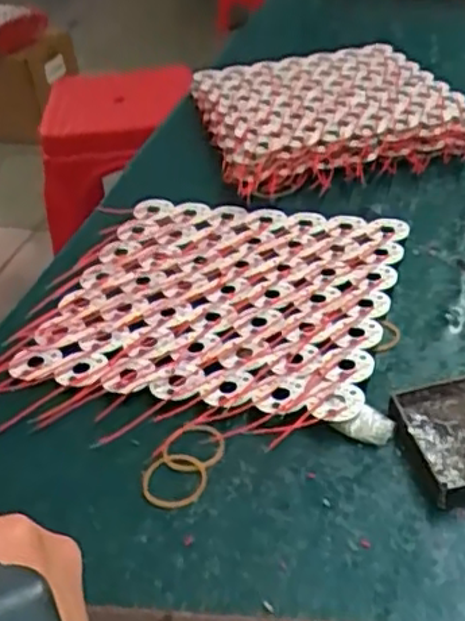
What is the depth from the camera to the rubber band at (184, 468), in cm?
38.3
